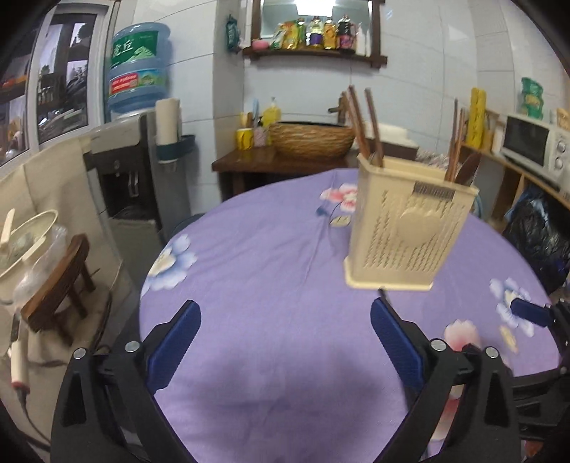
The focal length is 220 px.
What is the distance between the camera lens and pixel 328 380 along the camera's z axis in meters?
0.169

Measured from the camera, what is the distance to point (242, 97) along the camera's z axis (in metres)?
1.012

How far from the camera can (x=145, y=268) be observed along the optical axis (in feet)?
2.862

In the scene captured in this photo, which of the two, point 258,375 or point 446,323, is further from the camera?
point 446,323

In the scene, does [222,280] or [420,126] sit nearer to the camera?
[222,280]

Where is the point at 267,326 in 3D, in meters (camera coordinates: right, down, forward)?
(-0.019, 0.093, 0.220)

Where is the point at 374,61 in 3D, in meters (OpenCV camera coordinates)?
(0.462, -0.927, 0.789)

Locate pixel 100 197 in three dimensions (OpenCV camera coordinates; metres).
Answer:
(-0.803, -0.180, 0.686)

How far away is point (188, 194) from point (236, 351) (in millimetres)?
933

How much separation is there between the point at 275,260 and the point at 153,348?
9.87 inches

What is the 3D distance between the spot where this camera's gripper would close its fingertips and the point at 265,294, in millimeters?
135

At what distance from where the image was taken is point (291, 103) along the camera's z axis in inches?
40.78

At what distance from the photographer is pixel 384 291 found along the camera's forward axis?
25.8 centimetres

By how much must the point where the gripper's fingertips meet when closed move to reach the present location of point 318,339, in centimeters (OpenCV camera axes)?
(3.4, 6.9, 7.7)

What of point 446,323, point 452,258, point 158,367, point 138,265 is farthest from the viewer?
point 138,265

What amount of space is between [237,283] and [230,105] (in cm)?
95.4

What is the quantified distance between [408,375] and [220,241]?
1.063ft

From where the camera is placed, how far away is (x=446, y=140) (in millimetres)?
986

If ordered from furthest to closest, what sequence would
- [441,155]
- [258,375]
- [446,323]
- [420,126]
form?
[420,126]
[441,155]
[446,323]
[258,375]

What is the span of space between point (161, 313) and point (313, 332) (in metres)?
0.180

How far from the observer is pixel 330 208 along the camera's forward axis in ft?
1.472

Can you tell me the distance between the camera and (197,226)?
37.1 cm

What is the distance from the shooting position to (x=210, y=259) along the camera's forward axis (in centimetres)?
30.7

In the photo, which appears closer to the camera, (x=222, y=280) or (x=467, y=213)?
(x=467, y=213)

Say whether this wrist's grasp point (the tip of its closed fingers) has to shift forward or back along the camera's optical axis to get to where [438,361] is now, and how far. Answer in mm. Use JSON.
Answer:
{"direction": "back", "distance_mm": 78}

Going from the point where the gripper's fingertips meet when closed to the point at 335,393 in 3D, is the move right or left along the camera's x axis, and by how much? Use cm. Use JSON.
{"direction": "right", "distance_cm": 4.4}

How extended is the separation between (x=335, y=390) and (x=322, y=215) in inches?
12.58
